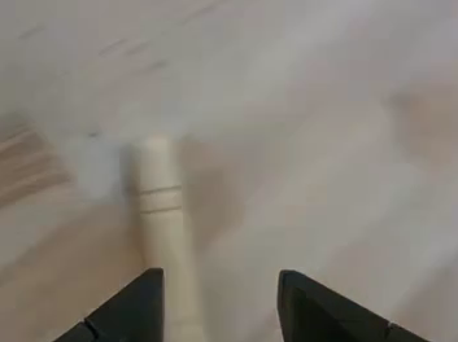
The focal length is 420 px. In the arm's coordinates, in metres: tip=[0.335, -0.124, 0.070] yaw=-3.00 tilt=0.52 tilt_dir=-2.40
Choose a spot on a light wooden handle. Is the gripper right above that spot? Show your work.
Light wooden handle: pixel (165, 222)
Going straight down, the gripper lands at: (127, 246)
Error right in the picture: about 0.017 m
Error up in the picture: about 0.010 m
Picture right, in the arm's axes = (cos(yaw), sin(yaw)) = (cos(-3.00), sin(-3.00)) = (-0.990, -0.141)
Picture up, in the arm's axes = (-sin(yaw), cos(yaw)) = (0.141, -0.990)
Move = error right * picture right + error up * picture up = 0.017 * (-0.990, -0.141) + 0.010 * (0.141, -0.990) = (-0.015, -0.012) m
Target = tip + move = (0.335, -0.124) + (-0.015, -0.012) = (0.320, -0.136) m
Distance to move = sqrt((-0.015)^2 + (-0.012)^2) = 0.019 m
Lined up (within 0.02 m)? 0.019 < 0.02, so yes
